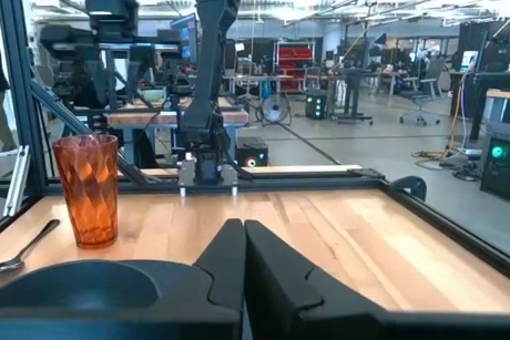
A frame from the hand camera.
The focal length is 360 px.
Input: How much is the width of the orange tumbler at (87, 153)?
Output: About 7.5 centimeters
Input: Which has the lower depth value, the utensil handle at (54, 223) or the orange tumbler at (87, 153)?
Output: The orange tumbler
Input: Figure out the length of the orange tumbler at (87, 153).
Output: About 16.9 centimeters
